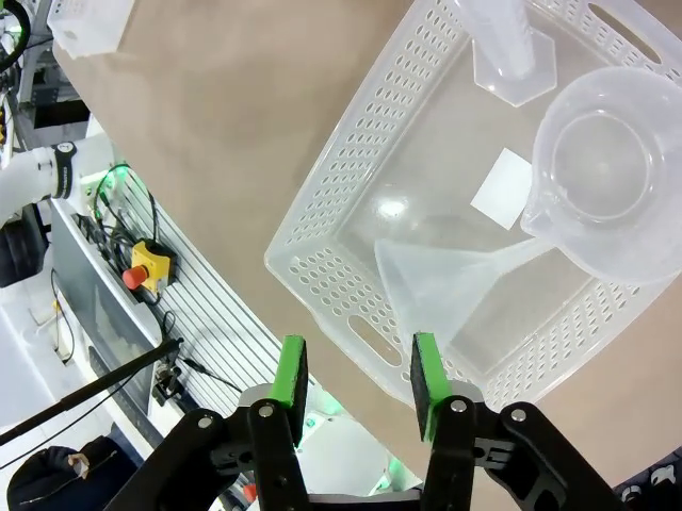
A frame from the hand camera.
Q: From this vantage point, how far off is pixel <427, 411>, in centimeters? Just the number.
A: 10.7
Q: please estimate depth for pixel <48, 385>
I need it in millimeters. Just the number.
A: 856
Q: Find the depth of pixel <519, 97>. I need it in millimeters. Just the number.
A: 241
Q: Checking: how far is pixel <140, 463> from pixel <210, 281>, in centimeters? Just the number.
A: 105.3
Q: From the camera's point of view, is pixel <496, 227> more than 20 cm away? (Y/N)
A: Y
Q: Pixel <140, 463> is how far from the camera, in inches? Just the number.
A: 47.3
